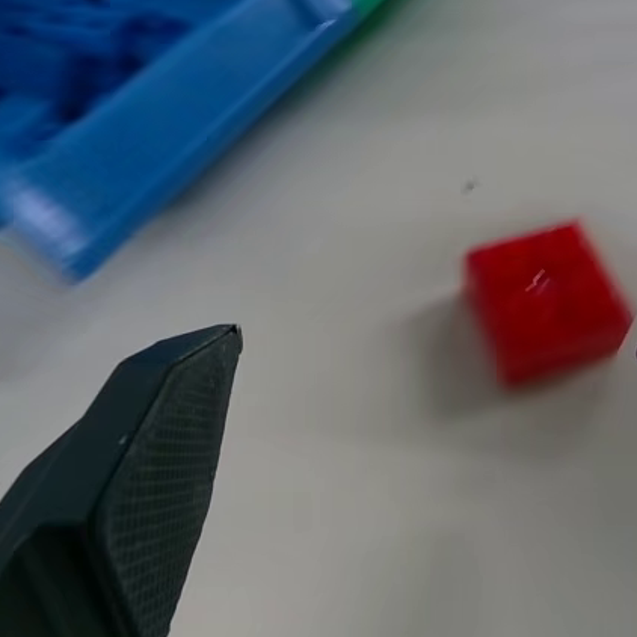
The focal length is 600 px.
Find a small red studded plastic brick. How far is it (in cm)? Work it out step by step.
Pixel: (545, 301)
Endpoints: (523, 235), (573, 368)
Size in pixels = √((573 − 523)² + (368 − 235)²) = 142 px
Physical size ≈ 3.6 cm
Distance from the camera = focal length × physical size / size in pixels = 600 × 3.6 / 142 = 15.2 cm
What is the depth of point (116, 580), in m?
0.06
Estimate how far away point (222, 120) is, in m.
0.17
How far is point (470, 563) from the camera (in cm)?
12.0
